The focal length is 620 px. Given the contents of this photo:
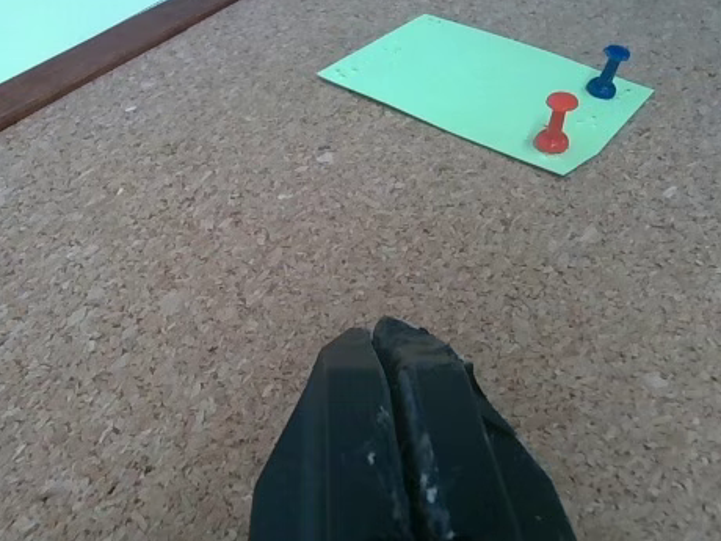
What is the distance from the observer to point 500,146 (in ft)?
0.505

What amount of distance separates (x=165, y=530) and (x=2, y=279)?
6.7 cm

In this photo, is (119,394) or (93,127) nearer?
(119,394)

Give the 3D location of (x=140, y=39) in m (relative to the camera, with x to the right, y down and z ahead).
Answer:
(-0.070, -0.073, 0.193)

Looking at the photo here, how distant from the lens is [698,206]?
0.139 meters

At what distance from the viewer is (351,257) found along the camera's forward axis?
12.7cm

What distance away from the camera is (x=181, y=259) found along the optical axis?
4.98 inches

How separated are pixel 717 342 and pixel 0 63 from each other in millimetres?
232

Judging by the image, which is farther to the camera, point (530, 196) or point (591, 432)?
point (530, 196)

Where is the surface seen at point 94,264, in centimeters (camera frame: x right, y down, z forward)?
(-5.5, -0.1, 12.5)

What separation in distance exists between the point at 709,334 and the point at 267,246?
86mm

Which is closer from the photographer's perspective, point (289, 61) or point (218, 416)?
point (218, 416)

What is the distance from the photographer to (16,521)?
3.47 inches

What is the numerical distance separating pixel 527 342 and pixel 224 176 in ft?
0.259

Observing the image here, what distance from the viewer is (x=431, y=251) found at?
0.129 metres

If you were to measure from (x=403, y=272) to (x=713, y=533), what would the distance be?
6.7 cm

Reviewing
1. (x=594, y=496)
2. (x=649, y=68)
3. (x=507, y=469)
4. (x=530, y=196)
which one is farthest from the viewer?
(x=649, y=68)

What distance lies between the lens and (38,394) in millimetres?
103

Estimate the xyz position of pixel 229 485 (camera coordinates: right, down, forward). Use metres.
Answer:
(-0.020, 0.033, 0.093)

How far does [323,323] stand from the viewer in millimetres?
115

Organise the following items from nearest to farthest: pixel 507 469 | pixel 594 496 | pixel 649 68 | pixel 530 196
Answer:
pixel 507 469 → pixel 594 496 → pixel 530 196 → pixel 649 68

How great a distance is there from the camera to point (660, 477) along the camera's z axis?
9.5 cm

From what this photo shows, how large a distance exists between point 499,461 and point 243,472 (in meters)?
0.044
